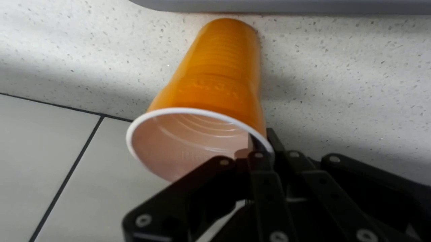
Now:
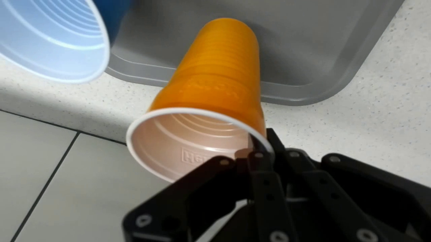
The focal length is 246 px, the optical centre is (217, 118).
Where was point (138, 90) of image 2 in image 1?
[175, 34]
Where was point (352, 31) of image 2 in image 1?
out of view
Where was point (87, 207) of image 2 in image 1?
[118, 215]
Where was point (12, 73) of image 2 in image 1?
[5, 32]
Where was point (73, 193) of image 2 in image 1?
[98, 196]
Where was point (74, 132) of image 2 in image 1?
[98, 117]
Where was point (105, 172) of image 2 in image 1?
[138, 166]
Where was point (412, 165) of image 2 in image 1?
out of view
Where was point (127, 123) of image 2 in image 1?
hidden
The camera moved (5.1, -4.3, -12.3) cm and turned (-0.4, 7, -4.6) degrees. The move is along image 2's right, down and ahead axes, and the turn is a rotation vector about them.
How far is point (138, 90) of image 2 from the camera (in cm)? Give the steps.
Match in image 1: (175, 34)
Lens distortion: small
Without the rotation = (175, 34) rotated by (0.4, -7, 4.6) degrees = (150, 25)
Parallax in y = 25 - 90 = -65 px
Pixels from centre = 25 - 118 = -93 px
Depth = (focal length * move down - pixels from centre * move ahead) / parallax = (246 * (-4.3) - (-93) * (-12.3)) / (-65) = (-1057.8 - 1143.9) / (-65) = -2201.7 / (-65) = 33.9 cm
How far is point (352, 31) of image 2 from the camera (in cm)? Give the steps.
Match in image 1: out of view, so can't triangulate
Depth by eye: about 24.1 cm
